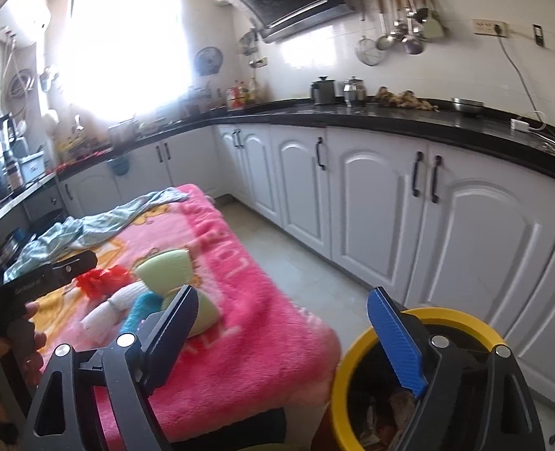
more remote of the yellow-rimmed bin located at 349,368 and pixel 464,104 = pixel 464,104
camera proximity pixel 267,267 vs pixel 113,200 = pixel 267,267
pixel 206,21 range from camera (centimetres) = 176.3
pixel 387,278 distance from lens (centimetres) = 83.2
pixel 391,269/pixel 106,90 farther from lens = pixel 106,90
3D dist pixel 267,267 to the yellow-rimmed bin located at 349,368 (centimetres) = 102.7
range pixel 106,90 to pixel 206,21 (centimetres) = 118.3
